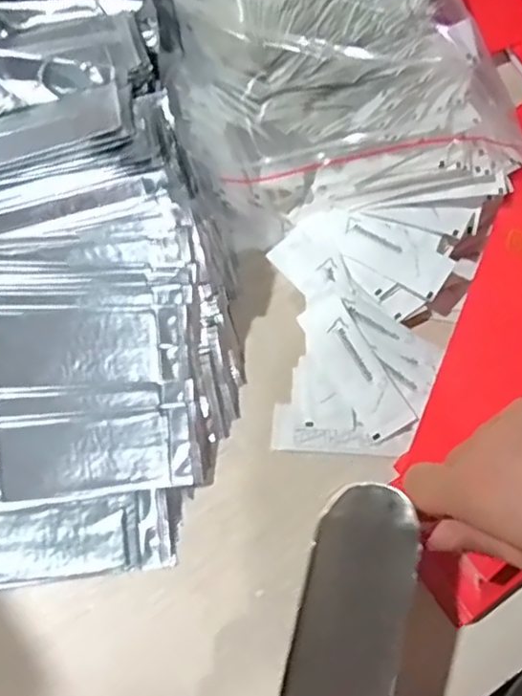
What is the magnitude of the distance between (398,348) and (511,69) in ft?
0.885

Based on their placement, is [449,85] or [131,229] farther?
[449,85]

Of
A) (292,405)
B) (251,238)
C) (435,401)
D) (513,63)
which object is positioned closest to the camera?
(435,401)

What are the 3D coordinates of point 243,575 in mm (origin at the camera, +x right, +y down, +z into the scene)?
(-9, 130, 364)

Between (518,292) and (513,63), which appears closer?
(518,292)

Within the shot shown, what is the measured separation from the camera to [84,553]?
369 mm

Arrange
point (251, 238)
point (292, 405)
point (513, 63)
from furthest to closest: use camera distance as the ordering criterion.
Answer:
point (513, 63)
point (251, 238)
point (292, 405)

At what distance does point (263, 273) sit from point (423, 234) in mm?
109

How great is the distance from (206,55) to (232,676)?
37.7cm

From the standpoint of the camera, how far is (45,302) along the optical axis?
1.207 feet

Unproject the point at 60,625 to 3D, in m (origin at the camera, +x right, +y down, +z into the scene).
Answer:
(-0.108, 0.152, 0.362)

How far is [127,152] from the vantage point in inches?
13.82

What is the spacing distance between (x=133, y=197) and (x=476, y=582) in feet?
0.944

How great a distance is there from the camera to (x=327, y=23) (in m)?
0.408

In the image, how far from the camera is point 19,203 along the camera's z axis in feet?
1.187

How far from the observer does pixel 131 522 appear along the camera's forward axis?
14.69 inches

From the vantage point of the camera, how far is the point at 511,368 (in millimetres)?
349

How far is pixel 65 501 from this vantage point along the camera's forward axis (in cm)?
37.5

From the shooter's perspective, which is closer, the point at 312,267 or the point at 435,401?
the point at 435,401

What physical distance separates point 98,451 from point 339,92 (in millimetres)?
266

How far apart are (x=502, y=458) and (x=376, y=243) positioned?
0.612 ft

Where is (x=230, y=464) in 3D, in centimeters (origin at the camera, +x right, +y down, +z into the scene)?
(-1.7, 7.1, 38.8)

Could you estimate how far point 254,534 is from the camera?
0.373 metres
